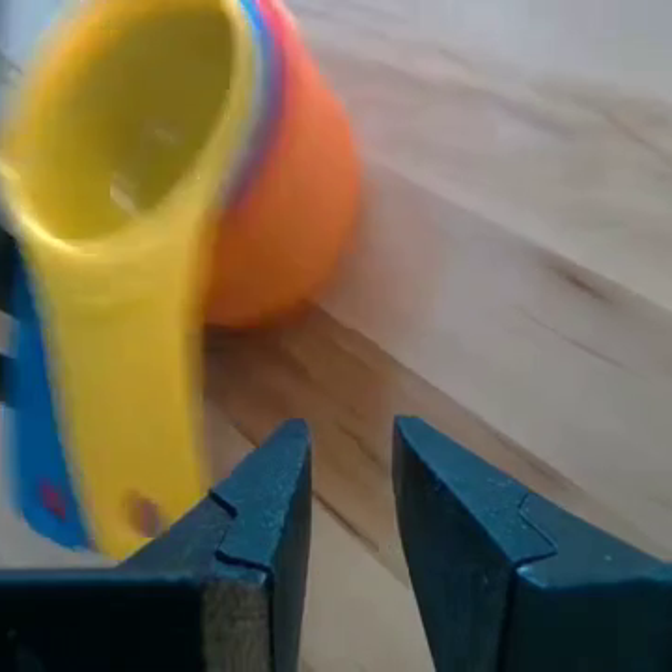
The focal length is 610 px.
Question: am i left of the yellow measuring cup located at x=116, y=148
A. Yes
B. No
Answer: B. No

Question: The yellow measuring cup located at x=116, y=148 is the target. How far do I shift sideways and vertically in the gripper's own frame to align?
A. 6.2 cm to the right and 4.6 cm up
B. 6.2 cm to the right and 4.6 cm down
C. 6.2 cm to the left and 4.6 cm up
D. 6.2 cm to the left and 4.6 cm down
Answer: C. 6.2 cm to the left and 4.6 cm up

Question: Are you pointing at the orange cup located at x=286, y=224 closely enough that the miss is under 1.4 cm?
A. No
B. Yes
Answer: A. No

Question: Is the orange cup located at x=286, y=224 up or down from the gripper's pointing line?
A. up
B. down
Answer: A. up

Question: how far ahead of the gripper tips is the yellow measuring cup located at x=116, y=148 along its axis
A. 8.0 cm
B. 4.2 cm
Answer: A. 8.0 cm

